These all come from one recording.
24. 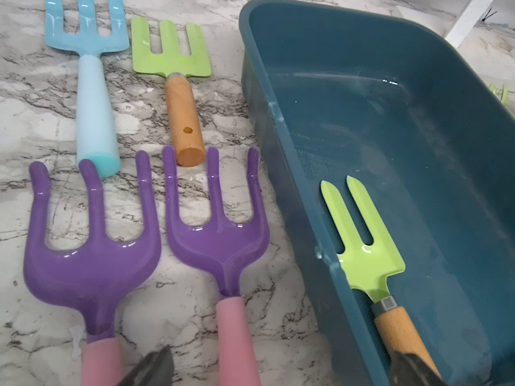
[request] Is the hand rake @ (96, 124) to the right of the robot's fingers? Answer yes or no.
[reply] no
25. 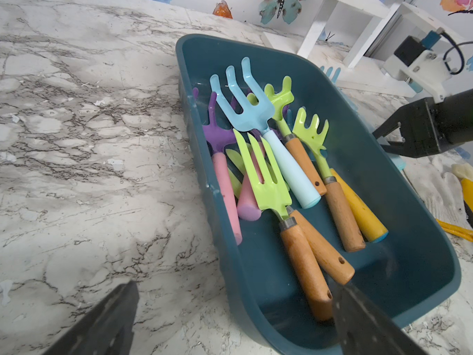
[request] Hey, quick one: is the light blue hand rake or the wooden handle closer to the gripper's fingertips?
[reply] the wooden handle
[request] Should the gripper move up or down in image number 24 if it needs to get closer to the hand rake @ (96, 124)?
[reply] up
